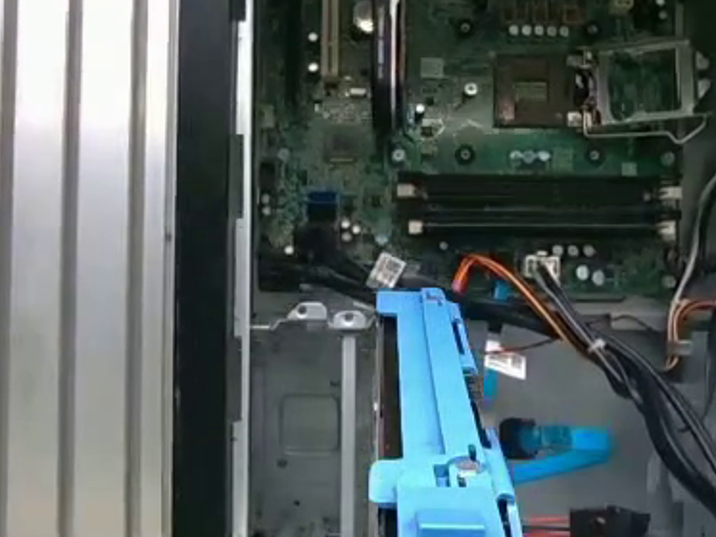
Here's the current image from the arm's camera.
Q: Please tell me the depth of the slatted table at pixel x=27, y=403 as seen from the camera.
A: 0.456 m.
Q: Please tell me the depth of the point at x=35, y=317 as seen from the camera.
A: 0.460 m.
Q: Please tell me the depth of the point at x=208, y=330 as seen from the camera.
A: 0.281 m.
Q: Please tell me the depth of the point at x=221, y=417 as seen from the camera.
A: 0.279 m.
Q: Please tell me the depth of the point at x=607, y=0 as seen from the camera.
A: 0.443 m.
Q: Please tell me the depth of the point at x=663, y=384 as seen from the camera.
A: 0.362 m.
